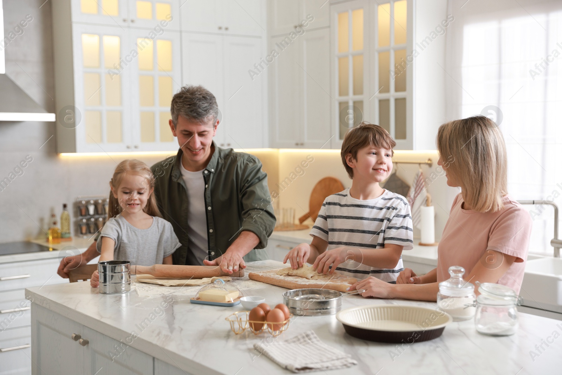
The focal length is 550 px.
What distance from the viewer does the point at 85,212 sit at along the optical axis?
378 cm

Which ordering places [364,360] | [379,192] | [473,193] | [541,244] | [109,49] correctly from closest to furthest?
[364,360], [473,193], [379,192], [541,244], [109,49]

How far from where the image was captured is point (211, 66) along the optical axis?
12.8 ft

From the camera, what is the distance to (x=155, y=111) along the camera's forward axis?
12.2ft

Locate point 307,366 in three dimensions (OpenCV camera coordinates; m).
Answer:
(0.05, 0.34, 1.03)

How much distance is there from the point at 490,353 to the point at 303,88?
3003mm

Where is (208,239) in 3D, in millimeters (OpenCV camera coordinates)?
(-295, 214, 2242)

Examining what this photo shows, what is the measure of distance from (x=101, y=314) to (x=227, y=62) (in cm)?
282

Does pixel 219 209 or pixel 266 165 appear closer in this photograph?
pixel 219 209

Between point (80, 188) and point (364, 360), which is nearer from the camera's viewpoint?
point (364, 360)

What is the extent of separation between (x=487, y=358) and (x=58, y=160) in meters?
3.28

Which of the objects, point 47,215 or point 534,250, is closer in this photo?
point 534,250

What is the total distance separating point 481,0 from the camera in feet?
10.3

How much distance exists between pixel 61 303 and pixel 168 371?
56 centimetres

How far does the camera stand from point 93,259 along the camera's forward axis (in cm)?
353

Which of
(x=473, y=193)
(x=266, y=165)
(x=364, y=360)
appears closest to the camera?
(x=364, y=360)

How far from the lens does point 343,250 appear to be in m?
1.75

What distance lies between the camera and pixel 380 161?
189cm

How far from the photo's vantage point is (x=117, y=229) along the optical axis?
199 cm

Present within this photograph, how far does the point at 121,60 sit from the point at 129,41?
0.14 m

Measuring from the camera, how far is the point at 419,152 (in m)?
3.43

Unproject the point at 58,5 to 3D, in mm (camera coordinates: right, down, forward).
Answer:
(-1434, -1171, 3535)

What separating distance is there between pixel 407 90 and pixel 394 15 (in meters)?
0.45
